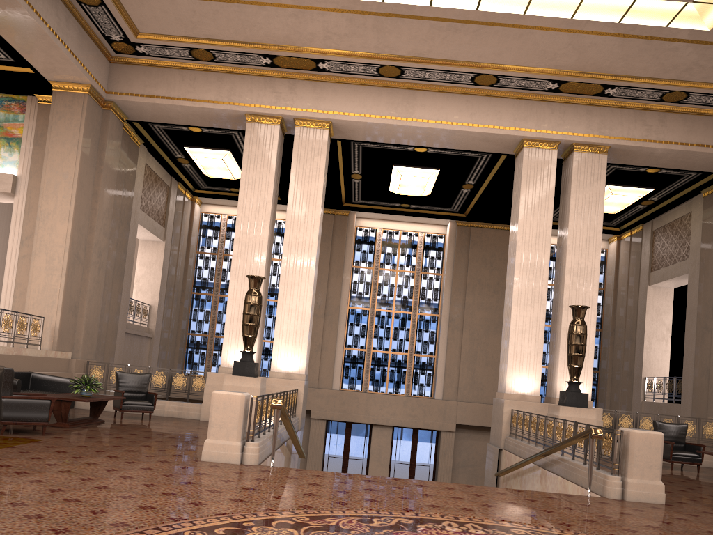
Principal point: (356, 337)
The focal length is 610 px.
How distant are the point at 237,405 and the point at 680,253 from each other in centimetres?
1335

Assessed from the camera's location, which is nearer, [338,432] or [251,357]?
[251,357]

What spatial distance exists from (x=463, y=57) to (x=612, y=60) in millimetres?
2700

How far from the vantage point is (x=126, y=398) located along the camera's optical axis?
11282 millimetres

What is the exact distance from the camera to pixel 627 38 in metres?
10.5

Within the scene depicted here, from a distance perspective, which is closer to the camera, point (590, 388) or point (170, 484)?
point (170, 484)

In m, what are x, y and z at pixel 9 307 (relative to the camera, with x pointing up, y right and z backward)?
(0.62, -7.10, -12.55)

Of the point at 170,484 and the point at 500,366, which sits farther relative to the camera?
the point at 500,366

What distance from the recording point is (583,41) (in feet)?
35.1

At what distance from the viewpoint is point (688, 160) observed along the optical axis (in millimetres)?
13027

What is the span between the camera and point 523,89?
12426 millimetres

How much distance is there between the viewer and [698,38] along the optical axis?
1032 cm

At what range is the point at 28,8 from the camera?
9661 mm

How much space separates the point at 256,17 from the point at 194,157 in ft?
17.9

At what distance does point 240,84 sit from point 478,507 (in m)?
10.3

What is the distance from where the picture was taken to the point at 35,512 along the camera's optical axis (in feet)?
13.6

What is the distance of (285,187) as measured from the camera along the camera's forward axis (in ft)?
57.5

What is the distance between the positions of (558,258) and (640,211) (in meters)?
5.89

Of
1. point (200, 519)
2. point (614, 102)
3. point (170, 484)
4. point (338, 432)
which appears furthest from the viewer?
point (338, 432)

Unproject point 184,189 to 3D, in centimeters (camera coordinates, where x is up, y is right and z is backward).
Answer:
(451, -520, -1859)

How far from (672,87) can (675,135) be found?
1095 millimetres

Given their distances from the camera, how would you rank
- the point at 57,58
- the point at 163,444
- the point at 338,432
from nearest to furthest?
the point at 163,444
the point at 57,58
the point at 338,432

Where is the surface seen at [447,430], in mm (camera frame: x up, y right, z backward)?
(-2818, 2758, -18618)
